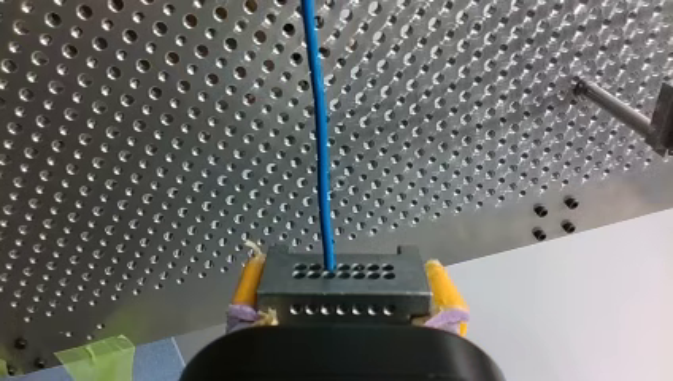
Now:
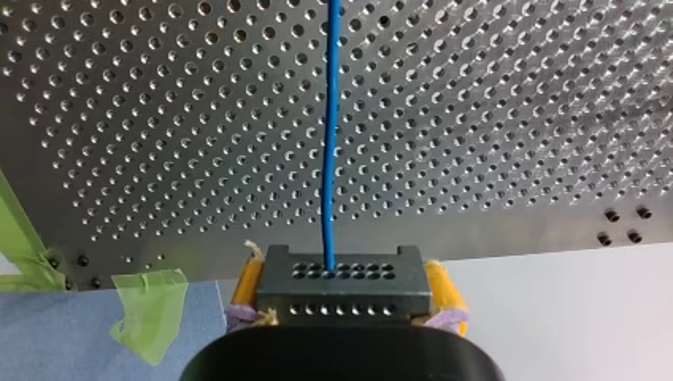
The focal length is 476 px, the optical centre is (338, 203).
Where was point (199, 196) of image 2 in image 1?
[124, 259]
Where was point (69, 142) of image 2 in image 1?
out of view
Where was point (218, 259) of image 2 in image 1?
[160, 318]
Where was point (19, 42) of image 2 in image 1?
out of view
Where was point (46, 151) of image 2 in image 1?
out of view
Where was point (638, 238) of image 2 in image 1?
[577, 229]
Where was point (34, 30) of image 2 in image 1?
out of view
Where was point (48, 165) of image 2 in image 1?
out of view
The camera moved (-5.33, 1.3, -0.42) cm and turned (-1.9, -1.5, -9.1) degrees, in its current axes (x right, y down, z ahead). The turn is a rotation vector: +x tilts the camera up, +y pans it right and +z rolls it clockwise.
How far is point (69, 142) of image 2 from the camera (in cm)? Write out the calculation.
In image 1: out of view, so can't triangulate
Depth ≈ 38.3 cm
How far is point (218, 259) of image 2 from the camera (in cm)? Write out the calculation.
In image 1: (160, 318)
Lens distortion: small
Without the rotation = (160, 318) rotated by (1.9, 1.5, 9.1) degrees = (161, 272)
Shift in x = 161 − 218 = -57 px
Pixels from centre = 161 − 338 = -177 px
Depth = (focal length × move right − pixels from centre × move ahead) / shift = (476 × (-5.33) − (-177) × (-0.42)) / (-57) = (-2537.08 − 74.34) / (-57) = -2611.42 / (-57) = 45.8 cm
